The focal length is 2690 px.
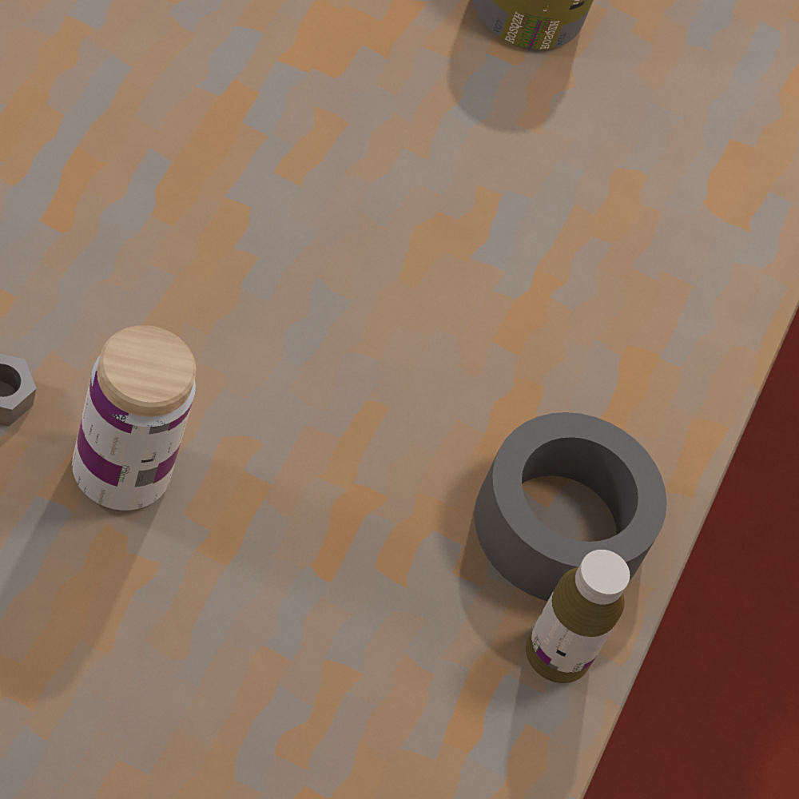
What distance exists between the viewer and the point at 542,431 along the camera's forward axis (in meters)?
1.71

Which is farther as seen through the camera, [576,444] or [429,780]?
[576,444]

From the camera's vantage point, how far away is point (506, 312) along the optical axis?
71.39 inches

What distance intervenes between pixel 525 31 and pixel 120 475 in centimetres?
50.1

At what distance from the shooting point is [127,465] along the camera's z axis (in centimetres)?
161.5

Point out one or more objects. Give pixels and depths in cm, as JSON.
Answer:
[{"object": "jar", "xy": [134, 417], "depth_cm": 157.7}]

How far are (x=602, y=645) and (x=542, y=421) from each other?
157 millimetres

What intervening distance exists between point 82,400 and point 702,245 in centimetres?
46.3

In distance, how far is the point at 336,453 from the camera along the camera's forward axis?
1723 millimetres

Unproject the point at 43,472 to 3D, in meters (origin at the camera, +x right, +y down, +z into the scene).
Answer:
(-0.221, 0.045, 1.669)

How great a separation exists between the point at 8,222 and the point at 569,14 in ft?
1.43

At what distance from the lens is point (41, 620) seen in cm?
161.3

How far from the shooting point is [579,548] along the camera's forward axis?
1667 millimetres

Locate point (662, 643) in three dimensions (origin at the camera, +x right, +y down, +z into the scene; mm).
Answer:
(247, 229, 2522)

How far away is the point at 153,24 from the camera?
6.173 ft

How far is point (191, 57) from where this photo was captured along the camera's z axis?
1.87 metres

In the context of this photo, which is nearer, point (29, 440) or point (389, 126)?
point (29, 440)
